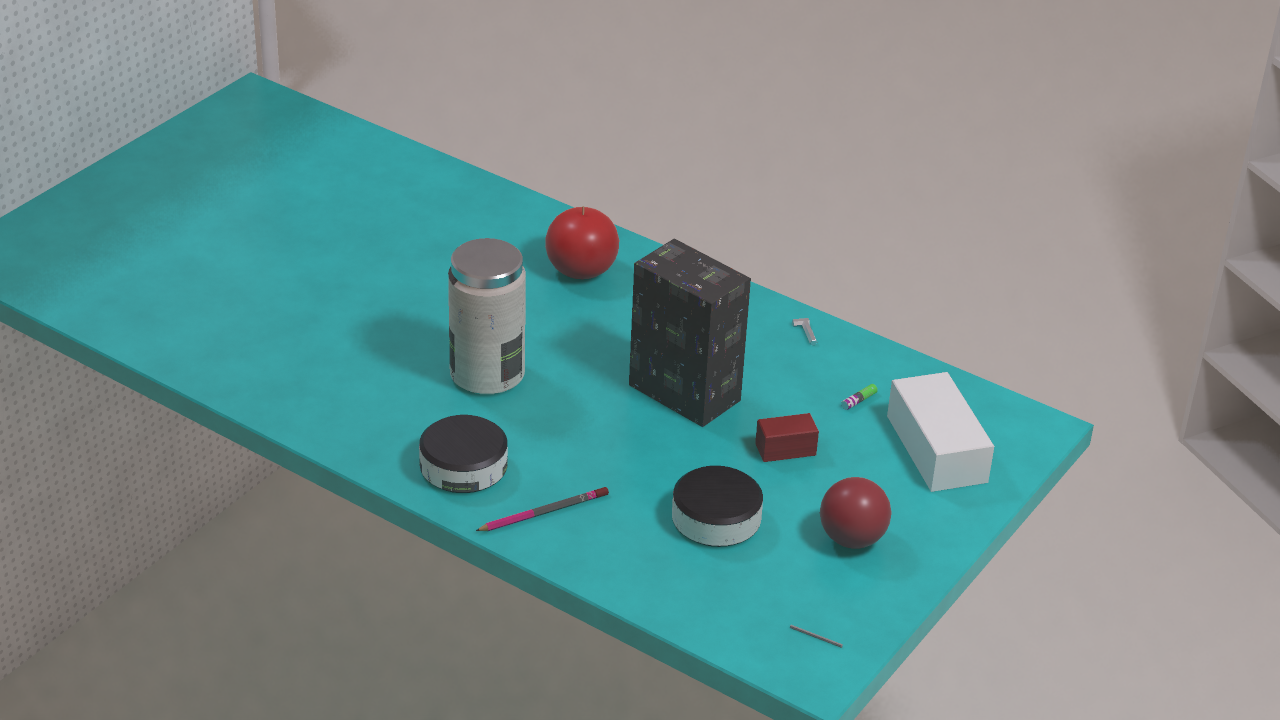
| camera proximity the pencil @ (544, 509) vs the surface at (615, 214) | the pencil @ (544, 509) |
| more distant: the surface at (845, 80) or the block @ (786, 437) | the surface at (845, 80) |
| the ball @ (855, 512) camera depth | 209 cm |
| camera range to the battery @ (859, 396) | 231 cm |
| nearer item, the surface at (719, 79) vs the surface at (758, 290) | the surface at (758, 290) |
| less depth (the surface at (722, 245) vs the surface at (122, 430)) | the surface at (122, 430) |
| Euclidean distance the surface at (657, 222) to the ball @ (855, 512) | 166 cm |
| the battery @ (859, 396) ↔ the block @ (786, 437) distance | 13 cm |
